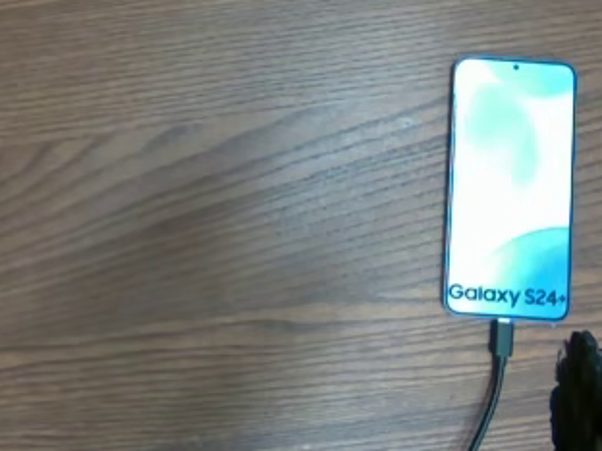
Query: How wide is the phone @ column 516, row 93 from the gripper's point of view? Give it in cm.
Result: Maybe 7.4 cm.
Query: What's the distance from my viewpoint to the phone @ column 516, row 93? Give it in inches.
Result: The depth is 15.2 in.
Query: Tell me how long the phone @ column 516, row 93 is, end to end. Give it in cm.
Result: My estimate is 15.8 cm.
